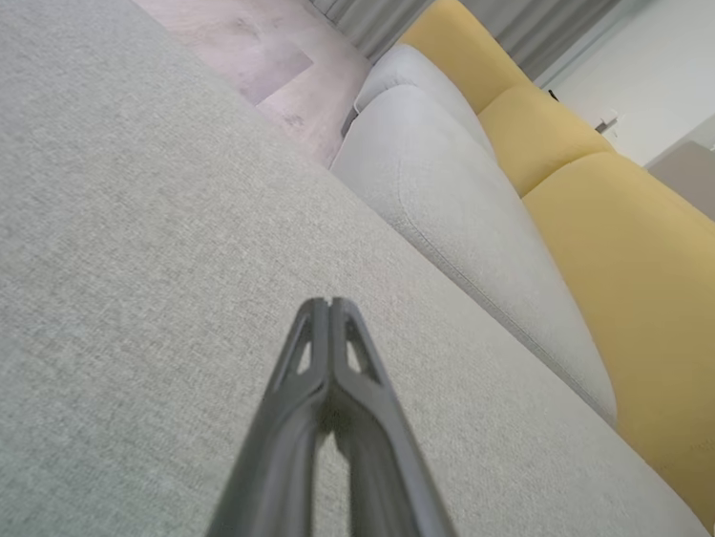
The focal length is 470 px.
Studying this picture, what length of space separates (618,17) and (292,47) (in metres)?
2.203

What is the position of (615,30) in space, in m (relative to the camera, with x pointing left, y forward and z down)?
(-1.547, 2.877, -1.436)

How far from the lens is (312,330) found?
0.091 m

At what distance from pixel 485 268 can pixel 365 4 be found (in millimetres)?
3170

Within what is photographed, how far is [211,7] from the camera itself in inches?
64.93

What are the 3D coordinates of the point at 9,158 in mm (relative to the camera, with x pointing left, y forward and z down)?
(128, 161, -41)

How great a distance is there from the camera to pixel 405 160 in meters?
0.797

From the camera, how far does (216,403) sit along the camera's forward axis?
0.161 m

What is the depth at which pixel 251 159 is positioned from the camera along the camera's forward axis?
29.7 centimetres

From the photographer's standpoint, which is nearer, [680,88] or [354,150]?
[354,150]

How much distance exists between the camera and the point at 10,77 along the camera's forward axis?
7.41 inches

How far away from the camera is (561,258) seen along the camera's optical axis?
126.8 centimetres

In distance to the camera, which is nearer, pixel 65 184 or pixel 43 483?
pixel 43 483

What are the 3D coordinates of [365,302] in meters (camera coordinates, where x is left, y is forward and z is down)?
(-0.004, 0.277, 0.020)

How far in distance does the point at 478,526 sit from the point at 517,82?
2.762 metres

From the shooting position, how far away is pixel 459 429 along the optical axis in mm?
262

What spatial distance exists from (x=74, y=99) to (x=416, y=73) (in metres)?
1.809

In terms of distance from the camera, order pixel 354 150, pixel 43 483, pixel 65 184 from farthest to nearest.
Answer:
pixel 354 150
pixel 65 184
pixel 43 483

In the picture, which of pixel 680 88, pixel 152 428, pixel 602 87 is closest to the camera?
pixel 152 428

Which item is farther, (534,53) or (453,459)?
(534,53)

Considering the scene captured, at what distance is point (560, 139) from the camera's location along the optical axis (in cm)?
174.1

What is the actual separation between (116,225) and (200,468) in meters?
0.099

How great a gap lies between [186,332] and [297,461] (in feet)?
0.390
